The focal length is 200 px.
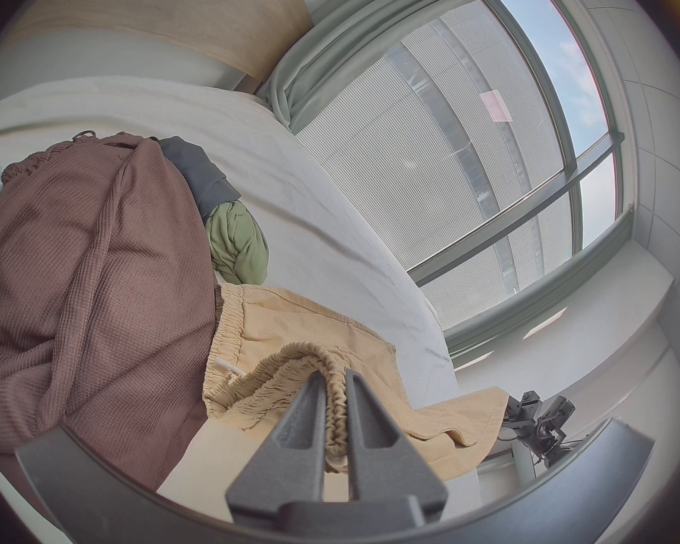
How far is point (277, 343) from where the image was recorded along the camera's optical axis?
0.218 m

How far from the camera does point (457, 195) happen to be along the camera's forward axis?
1.176 metres

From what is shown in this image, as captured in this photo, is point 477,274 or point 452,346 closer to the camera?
point 477,274

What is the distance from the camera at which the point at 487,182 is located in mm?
1102

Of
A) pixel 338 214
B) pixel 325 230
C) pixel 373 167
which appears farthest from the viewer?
pixel 373 167

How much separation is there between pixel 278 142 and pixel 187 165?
586mm

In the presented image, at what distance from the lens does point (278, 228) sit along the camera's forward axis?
15.35 inches

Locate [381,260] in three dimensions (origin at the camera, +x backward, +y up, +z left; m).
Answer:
(-0.935, 0.053, -0.199)

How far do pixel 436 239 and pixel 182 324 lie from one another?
60.26 inches

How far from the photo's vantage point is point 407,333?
700mm

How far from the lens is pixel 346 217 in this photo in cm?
82.1

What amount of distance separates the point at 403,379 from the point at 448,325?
147.5cm

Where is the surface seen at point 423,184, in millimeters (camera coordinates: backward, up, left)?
(-1153, 554, -534)

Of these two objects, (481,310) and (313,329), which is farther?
(481,310)

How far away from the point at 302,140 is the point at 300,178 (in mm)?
608

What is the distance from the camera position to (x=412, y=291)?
1205 millimetres

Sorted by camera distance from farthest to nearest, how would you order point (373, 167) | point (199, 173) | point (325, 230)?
point (373, 167), point (325, 230), point (199, 173)

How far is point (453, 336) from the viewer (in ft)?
5.431

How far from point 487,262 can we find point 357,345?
1.470m

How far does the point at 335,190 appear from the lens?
93.0 centimetres

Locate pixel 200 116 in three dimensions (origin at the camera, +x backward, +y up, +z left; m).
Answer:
(-0.328, 0.370, 0.329)

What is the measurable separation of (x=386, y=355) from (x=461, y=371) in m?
1.940

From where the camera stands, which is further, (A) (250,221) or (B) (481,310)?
(B) (481,310)
